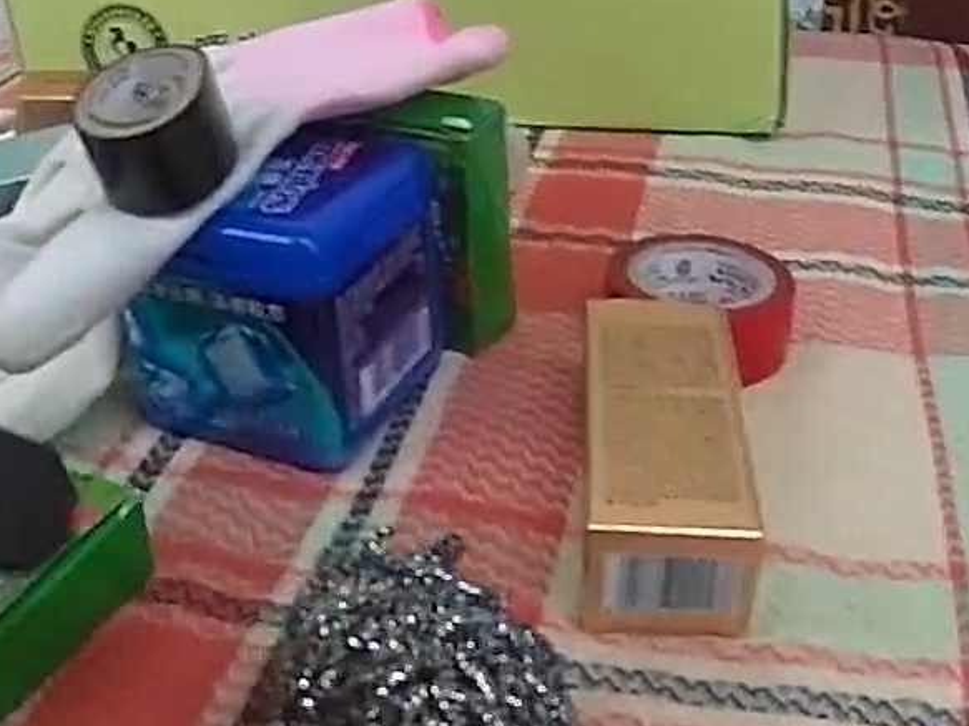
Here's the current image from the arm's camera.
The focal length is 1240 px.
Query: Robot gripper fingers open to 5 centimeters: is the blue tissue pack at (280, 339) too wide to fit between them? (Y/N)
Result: Y
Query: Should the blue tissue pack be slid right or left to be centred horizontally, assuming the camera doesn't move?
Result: right
